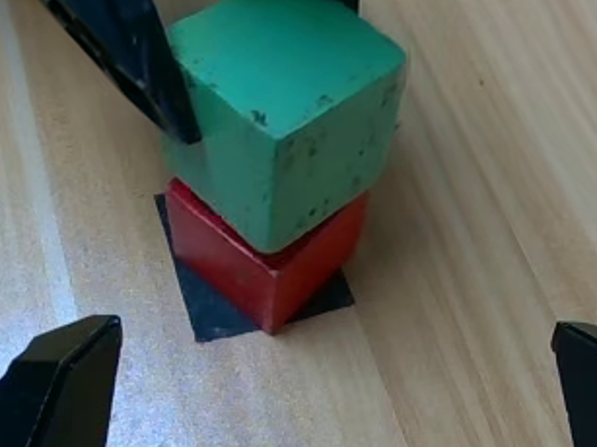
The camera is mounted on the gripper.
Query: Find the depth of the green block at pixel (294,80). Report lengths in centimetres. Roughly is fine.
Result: Around 16 cm.
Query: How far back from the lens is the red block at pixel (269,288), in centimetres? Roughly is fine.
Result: Looks like 20 cm.
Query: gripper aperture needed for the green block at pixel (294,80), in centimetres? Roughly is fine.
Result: roughly 6 cm
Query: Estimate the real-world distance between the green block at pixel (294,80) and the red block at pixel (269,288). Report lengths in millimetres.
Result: About 59 mm, straight-line.
